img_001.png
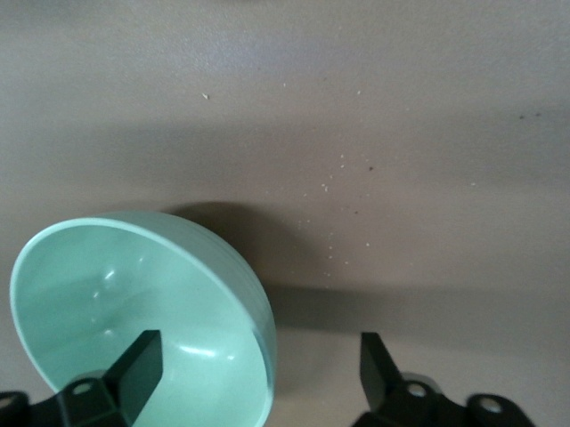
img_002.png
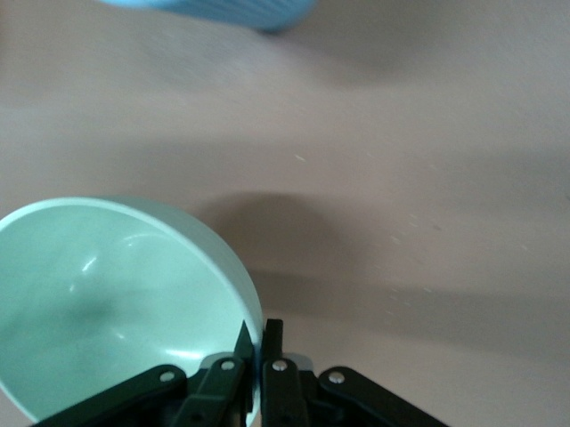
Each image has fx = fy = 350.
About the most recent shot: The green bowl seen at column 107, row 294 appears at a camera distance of 18.6 cm.
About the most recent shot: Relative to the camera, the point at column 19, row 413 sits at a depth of 36.1 cm.
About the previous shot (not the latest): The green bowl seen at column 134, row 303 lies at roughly 21.4 cm from the camera.
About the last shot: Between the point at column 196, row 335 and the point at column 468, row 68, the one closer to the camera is the point at column 468, row 68.
